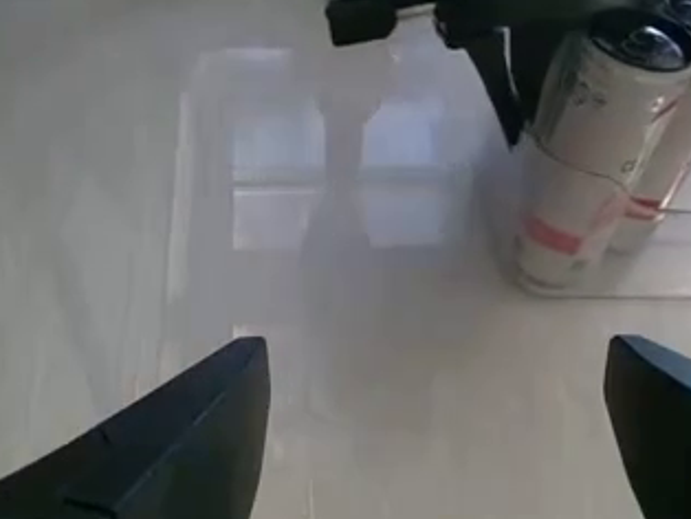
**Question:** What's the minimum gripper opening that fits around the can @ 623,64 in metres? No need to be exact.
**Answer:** approximately 0.06 m

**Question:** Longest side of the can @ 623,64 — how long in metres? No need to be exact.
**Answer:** approximately 0.16 m

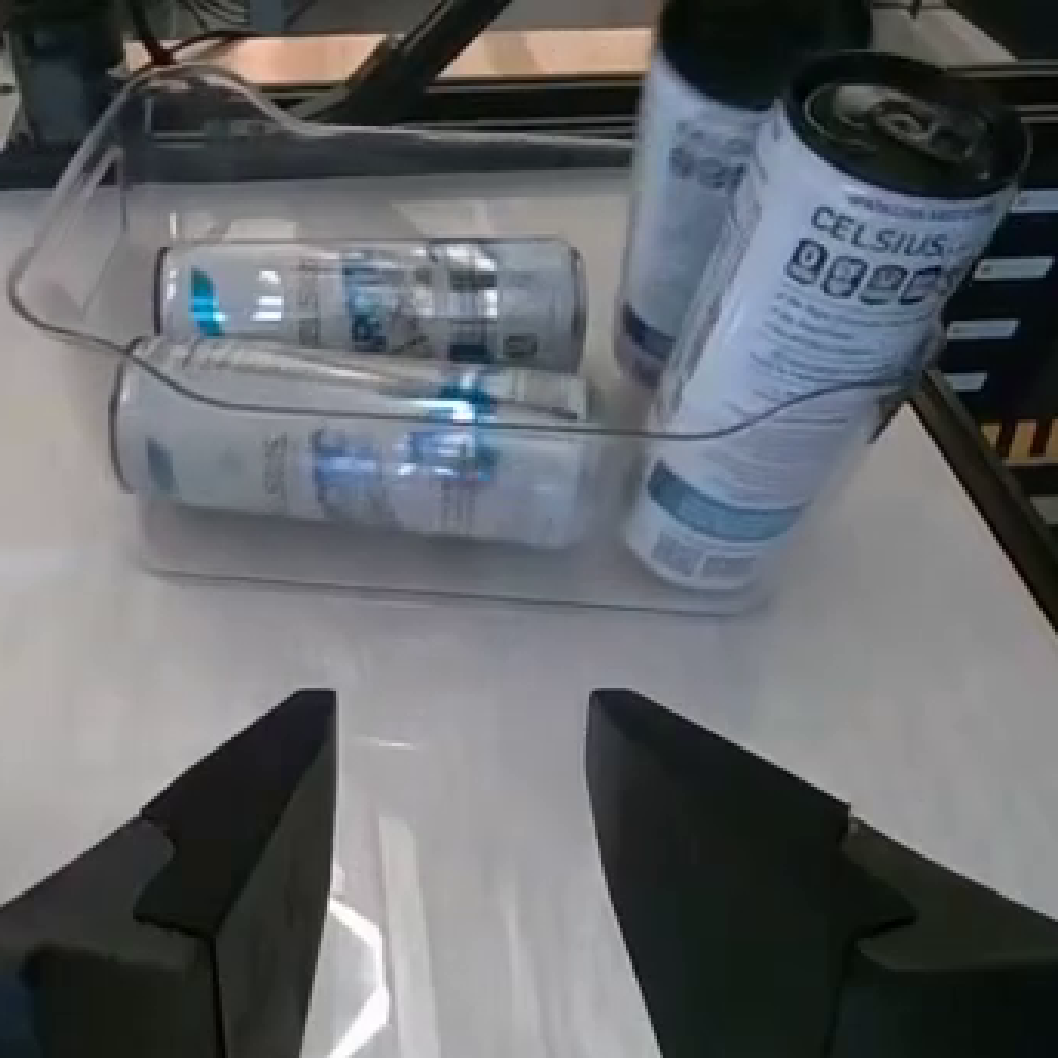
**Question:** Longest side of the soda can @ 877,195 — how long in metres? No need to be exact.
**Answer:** approximately 0.16 m

